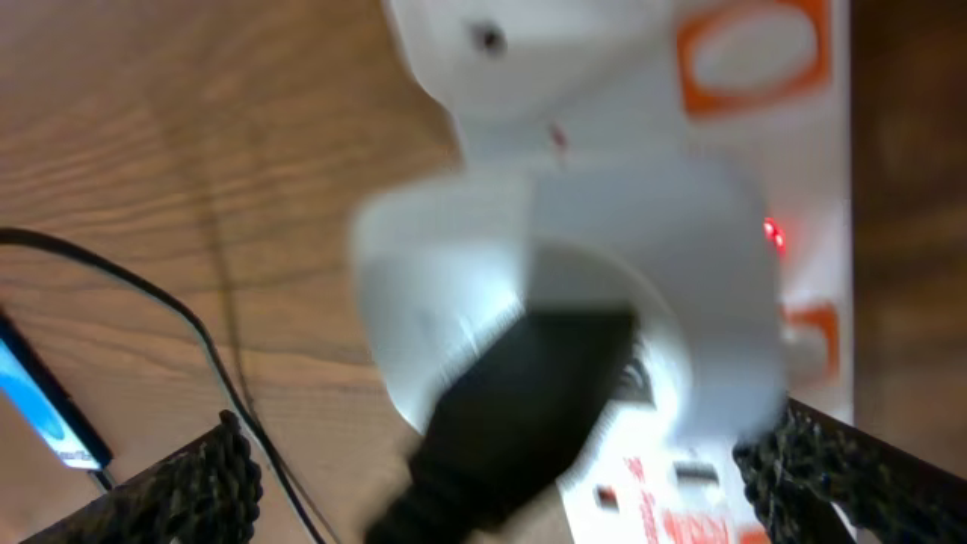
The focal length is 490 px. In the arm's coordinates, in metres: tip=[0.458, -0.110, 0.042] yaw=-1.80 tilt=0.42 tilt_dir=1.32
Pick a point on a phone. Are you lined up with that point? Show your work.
Phone: at (32, 387)
Where the gripper would land: (555, 324)
Gap right in the picture ≈ -0.341 m
Gap up in the picture ≈ -0.131 m
Picture right, in the arm's axes = (cos(yaw), sin(yaw)) = (cos(-1.80), sin(-1.80)) = (-0.227, -0.974)
Picture up, in the arm's axes = (-sin(yaw), cos(yaw)) = (0.974, -0.227)
Move = gap right × picture right + gap up × picture up = -0.341 × (-0.227, -0.974) + (-0.131) × (0.974, -0.227) = (-0.050, 0.362) m
Target = tip + move = (0.458, -0.110) + (-0.050, 0.362) = (0.408, 0.252) m
Distance to move = √((-0.050)² + 0.362²) = 0.365 m
Lined up (within 0.02 m)? 0.365 ≥ 0.02, so no
